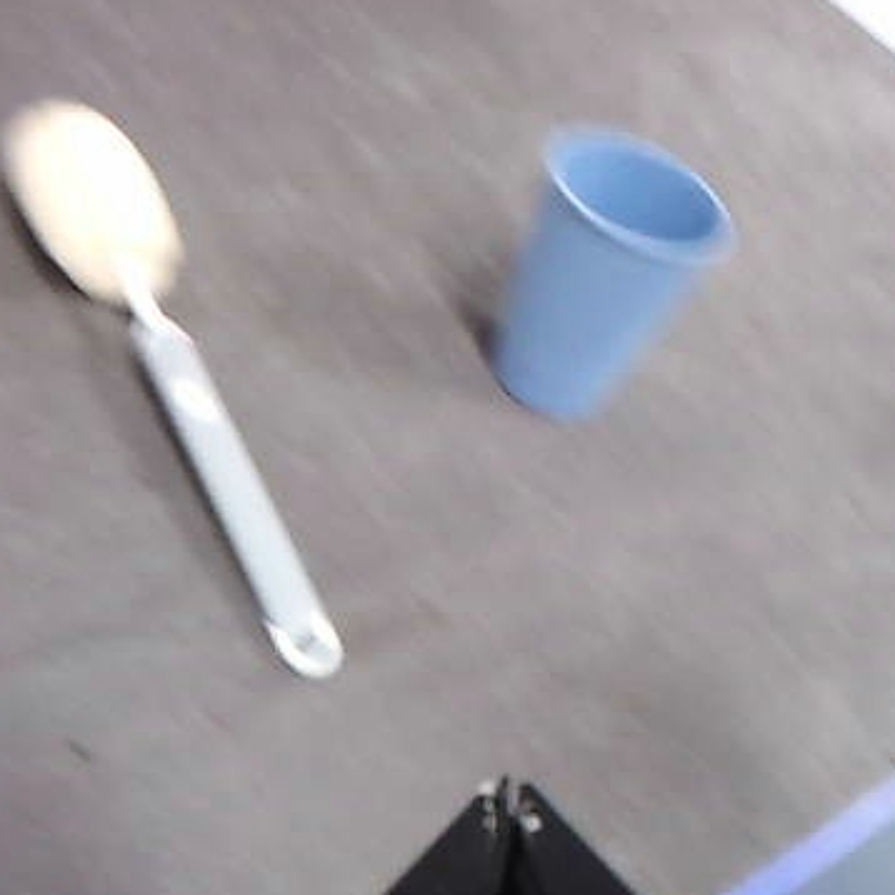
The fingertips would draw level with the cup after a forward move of 37.3 cm.
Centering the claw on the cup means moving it 3.6 cm to the right and 1.9 cm up.
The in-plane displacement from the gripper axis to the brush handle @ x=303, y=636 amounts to 7.2 cm to the left and 8.1 cm down.
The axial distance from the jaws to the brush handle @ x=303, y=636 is 25.1 cm.
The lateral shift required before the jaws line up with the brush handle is 7.2 cm to the left.
